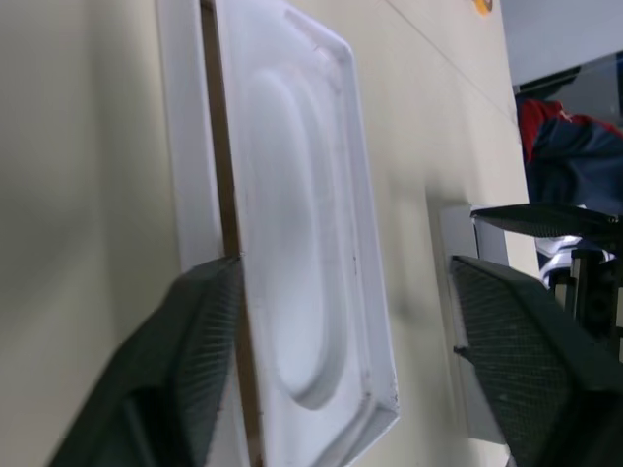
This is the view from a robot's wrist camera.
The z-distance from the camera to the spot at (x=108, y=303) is 0.105 m.
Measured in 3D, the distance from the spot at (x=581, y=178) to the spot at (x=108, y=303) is 1.020 m.
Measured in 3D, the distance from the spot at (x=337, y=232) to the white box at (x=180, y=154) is 0.085 m.
